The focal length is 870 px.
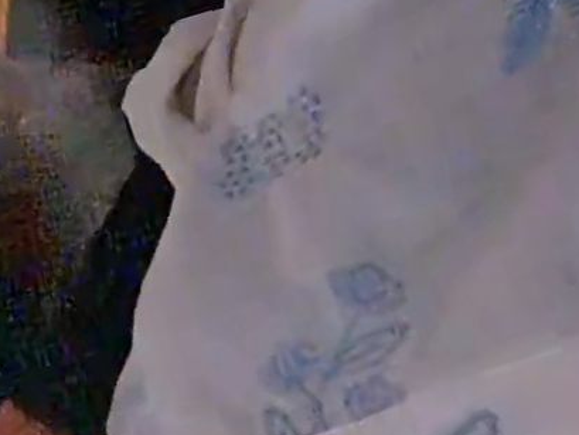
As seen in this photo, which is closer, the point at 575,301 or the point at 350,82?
the point at 575,301

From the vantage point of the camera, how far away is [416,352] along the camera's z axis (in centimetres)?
23.4

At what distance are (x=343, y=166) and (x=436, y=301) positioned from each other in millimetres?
53

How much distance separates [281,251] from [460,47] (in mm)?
80

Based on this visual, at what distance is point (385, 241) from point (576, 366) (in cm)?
6.2

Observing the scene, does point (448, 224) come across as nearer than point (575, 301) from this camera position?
No

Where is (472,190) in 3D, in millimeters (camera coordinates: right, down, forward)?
(46, -7, 235)

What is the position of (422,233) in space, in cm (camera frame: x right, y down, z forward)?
(3.5, 0.4, 24.1)

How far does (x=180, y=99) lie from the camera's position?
0.418 metres

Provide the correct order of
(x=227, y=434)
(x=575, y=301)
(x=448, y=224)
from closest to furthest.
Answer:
1. (x=575, y=301)
2. (x=448, y=224)
3. (x=227, y=434)

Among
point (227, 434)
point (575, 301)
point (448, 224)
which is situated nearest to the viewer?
point (575, 301)

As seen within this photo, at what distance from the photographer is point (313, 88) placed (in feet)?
0.919

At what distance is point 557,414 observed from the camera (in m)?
0.205

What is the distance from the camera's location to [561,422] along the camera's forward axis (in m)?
0.204

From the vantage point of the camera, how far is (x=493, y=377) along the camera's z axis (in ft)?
0.715

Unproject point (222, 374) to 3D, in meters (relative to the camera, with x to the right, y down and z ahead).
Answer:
(-0.021, 0.048, 0.271)

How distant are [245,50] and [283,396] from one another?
184 millimetres

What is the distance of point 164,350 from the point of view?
292mm

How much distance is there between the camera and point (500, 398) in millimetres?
215

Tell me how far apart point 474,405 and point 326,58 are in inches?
4.54

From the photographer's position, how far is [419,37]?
0.826ft

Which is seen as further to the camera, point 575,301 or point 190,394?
point 190,394
